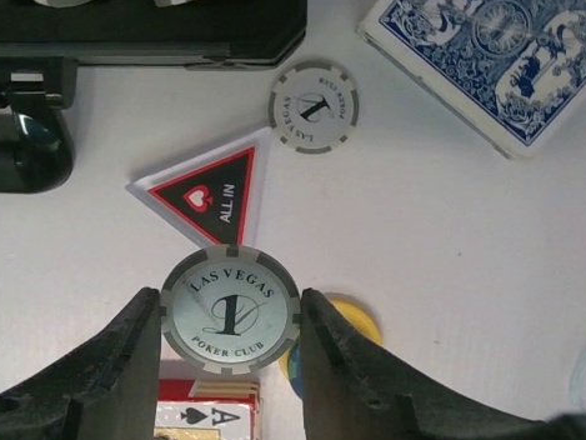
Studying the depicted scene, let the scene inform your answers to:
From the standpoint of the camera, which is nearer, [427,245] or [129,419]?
[129,419]

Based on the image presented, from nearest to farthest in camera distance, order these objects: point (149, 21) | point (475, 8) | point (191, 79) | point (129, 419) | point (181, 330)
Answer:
point (129, 419) < point (181, 330) < point (149, 21) < point (475, 8) < point (191, 79)

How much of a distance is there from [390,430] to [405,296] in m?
0.20

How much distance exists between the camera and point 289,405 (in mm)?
267

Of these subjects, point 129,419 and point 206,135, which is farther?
point 206,135

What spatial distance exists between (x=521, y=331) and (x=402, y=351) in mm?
56

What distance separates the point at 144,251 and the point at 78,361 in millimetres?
171

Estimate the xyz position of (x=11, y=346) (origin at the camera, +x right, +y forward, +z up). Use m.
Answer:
(-0.146, 0.264, -0.066)

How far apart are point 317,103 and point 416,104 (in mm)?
43

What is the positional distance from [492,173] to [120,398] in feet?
0.70

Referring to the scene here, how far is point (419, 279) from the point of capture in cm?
25.8

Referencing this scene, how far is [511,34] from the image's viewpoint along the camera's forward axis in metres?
0.22

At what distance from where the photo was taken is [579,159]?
0.25 meters

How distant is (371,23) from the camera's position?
0.729ft

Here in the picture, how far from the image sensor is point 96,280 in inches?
10.14

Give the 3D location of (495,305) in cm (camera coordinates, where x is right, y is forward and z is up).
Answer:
(9.3, 26.1, -4.0)

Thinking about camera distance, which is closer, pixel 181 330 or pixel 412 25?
pixel 181 330

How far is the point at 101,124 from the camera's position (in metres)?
0.24

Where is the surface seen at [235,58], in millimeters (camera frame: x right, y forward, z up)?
(-21, 193, 58)

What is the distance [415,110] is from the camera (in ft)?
0.81

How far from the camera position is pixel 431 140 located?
24.8 centimetres

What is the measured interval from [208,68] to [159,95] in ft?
0.11

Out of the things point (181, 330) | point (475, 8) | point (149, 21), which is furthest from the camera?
point (475, 8)
